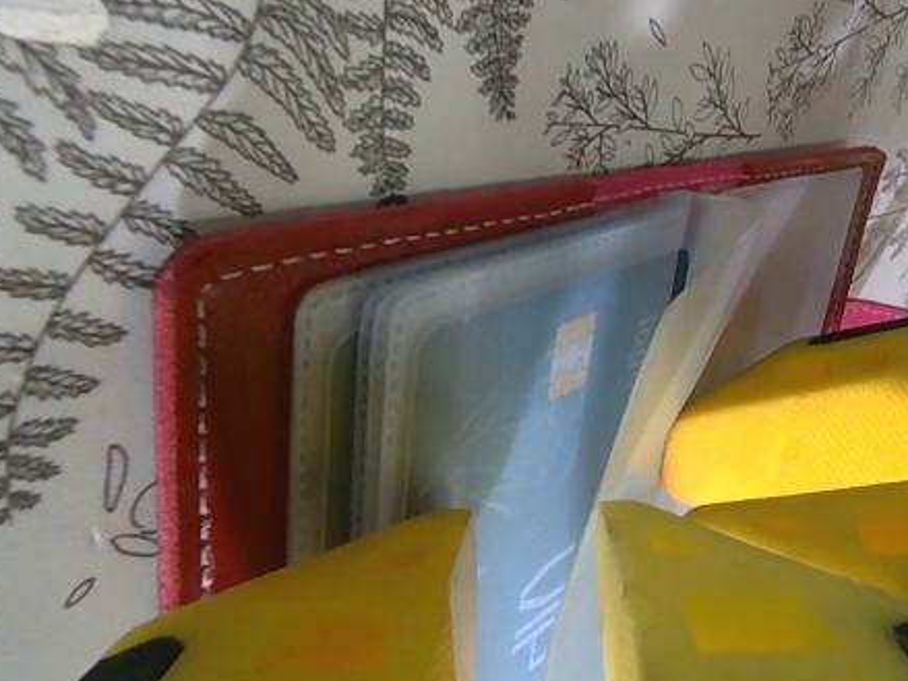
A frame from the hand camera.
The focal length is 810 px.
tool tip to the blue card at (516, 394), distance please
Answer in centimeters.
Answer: 1.8 centimetres.
